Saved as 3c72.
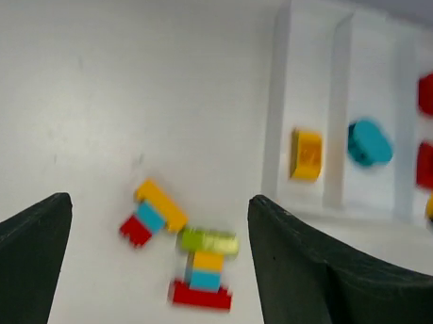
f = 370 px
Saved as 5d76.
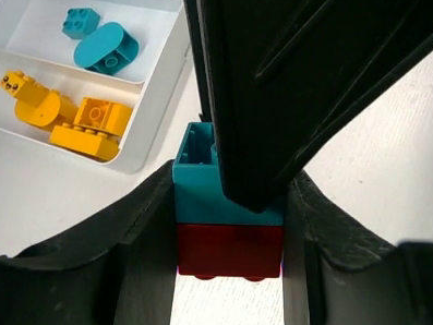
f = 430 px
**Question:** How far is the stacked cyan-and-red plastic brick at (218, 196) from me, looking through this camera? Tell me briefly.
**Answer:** Somewhere near 0.117 metres.

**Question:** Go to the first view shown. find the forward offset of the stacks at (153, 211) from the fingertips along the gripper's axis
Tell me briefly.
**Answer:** Close to 0.123 metres.

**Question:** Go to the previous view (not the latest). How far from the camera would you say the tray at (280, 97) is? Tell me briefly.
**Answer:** 0.460 metres.

